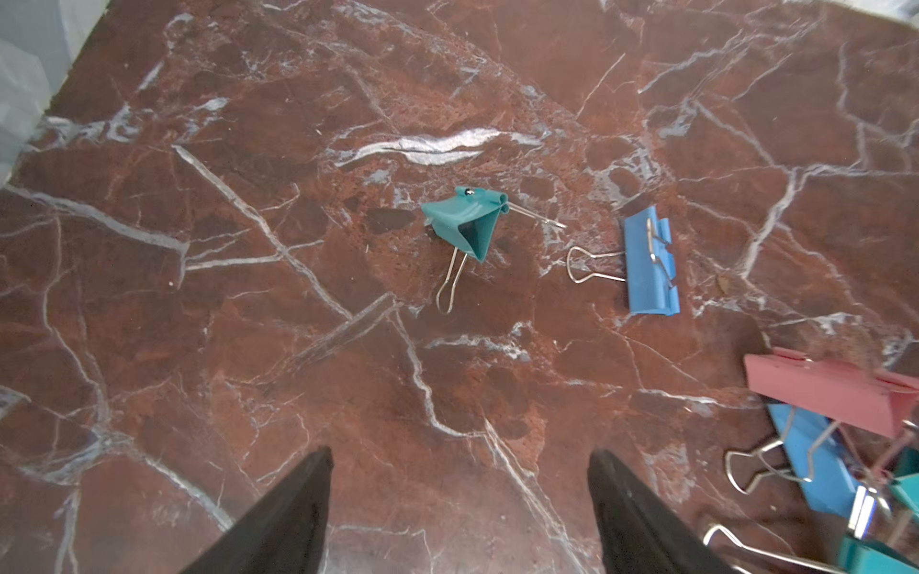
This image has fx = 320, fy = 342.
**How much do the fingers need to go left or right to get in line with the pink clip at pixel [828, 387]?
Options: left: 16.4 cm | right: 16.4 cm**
right: 16.4 cm

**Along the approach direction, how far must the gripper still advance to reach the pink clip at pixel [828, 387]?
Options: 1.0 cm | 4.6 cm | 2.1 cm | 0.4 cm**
4.6 cm

